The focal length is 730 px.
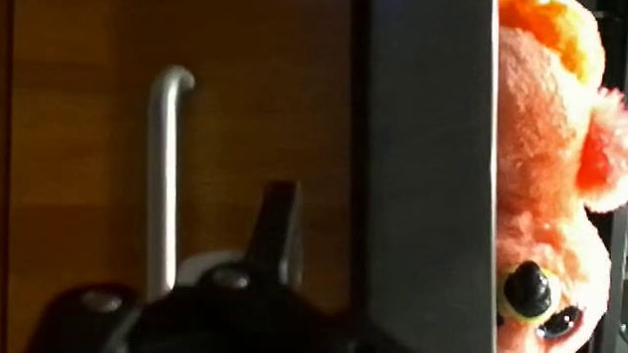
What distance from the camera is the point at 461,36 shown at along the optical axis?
22.6 cm

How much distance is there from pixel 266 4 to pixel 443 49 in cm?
6.2

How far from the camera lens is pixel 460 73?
0.742ft

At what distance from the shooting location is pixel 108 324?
10.5 centimetres

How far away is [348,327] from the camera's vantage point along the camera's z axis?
96mm

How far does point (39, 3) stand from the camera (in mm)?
246

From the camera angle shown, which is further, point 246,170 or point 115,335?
point 246,170

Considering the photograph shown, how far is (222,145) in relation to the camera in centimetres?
24.8

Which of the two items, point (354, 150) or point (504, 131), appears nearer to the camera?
point (354, 150)

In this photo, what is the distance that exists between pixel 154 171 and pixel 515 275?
0.146 m

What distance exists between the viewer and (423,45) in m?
0.227

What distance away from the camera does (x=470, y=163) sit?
0.227 metres

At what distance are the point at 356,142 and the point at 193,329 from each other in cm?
13.7

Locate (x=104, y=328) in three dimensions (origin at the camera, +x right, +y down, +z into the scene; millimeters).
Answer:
(-28, 21, 104)

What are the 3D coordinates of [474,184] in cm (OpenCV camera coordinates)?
(5.1, 0.3, 22.7)

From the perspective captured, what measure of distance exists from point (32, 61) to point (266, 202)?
140 millimetres

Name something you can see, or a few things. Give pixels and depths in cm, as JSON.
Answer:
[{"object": "pink-orange plush bird", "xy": [544, 173], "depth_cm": 30.2}]

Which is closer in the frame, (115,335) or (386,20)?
(115,335)
